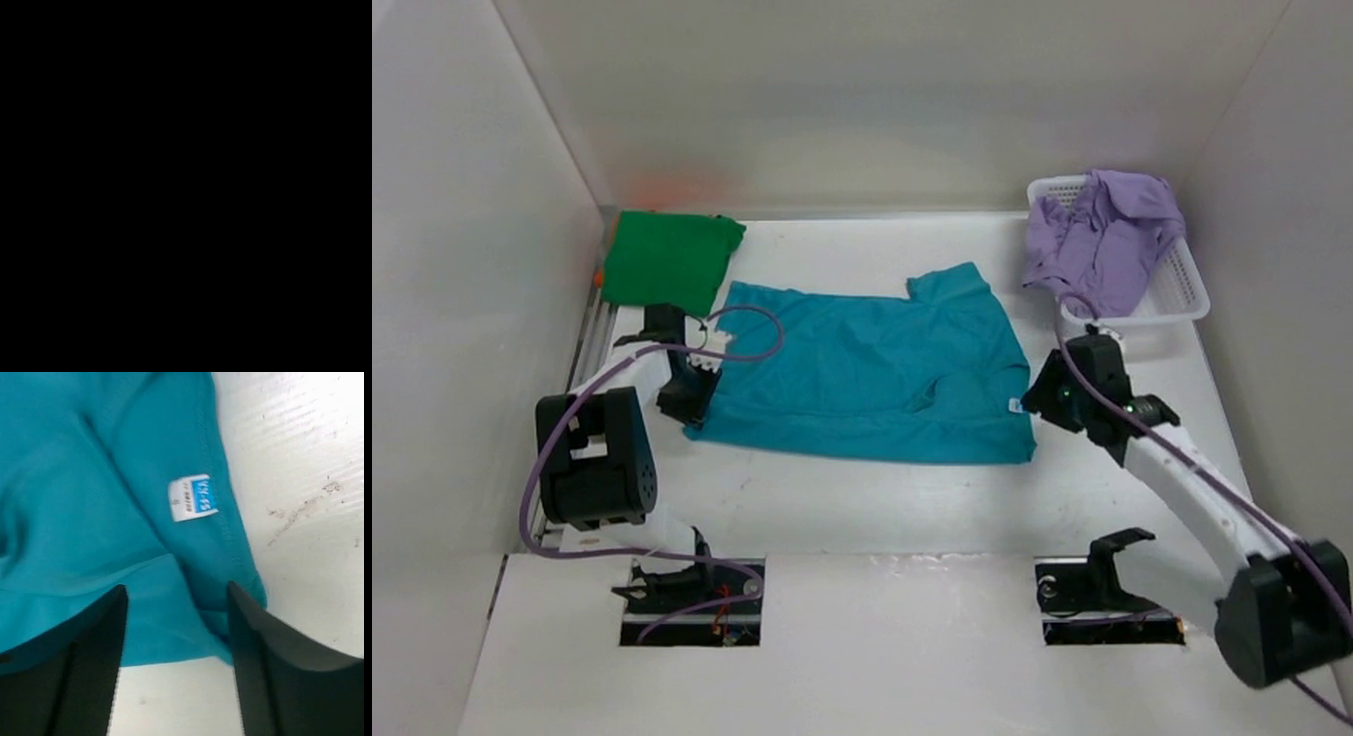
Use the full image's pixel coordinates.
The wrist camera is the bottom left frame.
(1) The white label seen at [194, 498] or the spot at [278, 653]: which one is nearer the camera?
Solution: spot at [278, 653]
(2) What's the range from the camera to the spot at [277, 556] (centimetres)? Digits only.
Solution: 20.9
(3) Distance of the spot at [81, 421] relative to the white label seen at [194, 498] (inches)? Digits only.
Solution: 3.6
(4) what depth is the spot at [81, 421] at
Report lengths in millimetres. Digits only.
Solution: 228
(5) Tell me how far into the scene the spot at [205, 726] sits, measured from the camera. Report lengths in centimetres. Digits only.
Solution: 26.0
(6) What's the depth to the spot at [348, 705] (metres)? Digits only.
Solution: 0.042
